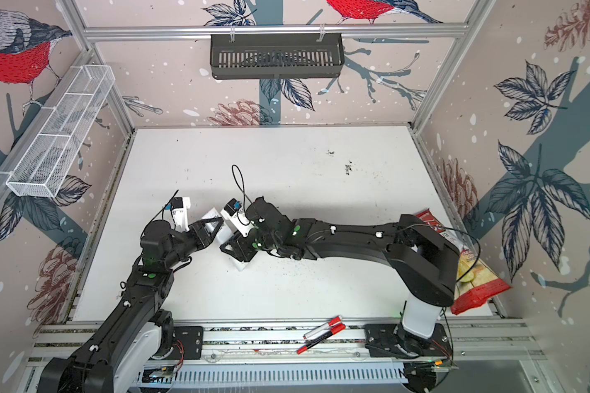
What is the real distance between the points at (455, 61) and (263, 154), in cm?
73.6
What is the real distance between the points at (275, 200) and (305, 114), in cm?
42.1
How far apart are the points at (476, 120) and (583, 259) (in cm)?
44.9
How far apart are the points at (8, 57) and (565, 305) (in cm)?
137.6
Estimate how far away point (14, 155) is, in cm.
68.1
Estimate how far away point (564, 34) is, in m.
0.644
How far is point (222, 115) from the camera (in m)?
1.261
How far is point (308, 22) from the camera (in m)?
0.985
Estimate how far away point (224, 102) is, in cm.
122.0
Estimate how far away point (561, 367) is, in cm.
69.2
